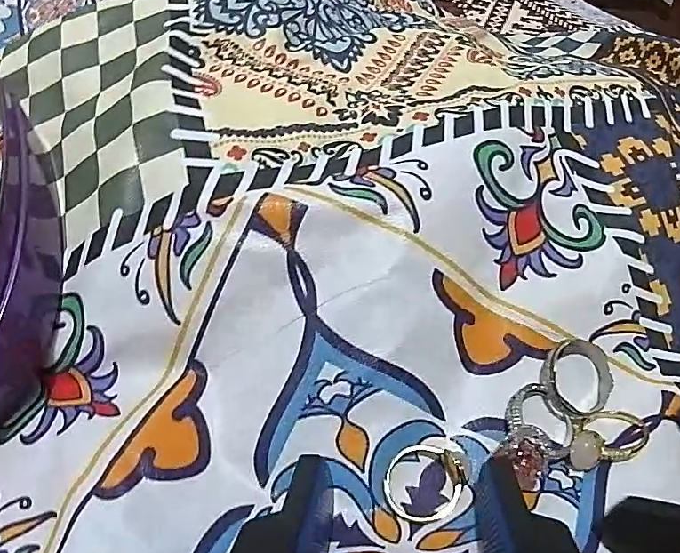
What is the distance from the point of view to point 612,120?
17.3cm

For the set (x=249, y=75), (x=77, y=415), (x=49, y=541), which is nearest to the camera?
(x=49, y=541)

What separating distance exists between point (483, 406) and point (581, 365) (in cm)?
3.2

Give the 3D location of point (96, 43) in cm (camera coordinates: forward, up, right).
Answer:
(17.6, 8.8, -9.2)

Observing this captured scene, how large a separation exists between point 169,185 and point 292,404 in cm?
6.7

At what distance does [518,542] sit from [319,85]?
5.82 inches

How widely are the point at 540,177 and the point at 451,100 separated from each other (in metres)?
0.038

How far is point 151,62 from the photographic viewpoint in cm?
16.4

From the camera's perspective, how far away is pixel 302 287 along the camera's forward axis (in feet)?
0.442

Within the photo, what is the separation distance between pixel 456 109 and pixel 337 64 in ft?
0.175

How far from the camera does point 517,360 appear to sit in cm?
13.7

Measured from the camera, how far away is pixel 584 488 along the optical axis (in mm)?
114

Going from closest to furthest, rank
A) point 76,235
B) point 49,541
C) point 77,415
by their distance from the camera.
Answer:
point 49,541 < point 77,415 < point 76,235

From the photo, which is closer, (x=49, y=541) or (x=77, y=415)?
(x=49, y=541)

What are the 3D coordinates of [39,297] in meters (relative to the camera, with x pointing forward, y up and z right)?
(0.129, -0.003, -0.080)

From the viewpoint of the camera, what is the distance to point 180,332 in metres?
0.134

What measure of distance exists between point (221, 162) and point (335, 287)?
1.86 inches

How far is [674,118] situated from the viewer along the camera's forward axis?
0.185m

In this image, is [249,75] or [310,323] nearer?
[310,323]

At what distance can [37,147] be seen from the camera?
15.4 cm

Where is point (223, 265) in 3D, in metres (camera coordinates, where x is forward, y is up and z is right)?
(0.135, 0.003, -0.029)

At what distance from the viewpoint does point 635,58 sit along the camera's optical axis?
0.232 meters

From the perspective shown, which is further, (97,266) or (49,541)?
(97,266)
